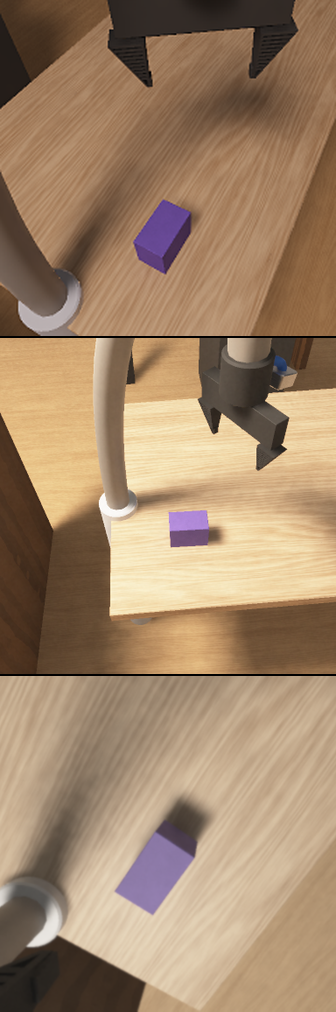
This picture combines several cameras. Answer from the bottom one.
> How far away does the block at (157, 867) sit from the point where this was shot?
About 0.336 metres
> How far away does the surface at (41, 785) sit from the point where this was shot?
About 0.398 metres
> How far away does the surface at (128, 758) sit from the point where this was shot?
About 0.376 metres
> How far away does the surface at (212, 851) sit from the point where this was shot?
About 0.391 metres
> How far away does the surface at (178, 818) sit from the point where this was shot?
About 0.386 metres
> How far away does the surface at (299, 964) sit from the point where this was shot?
About 1.108 metres
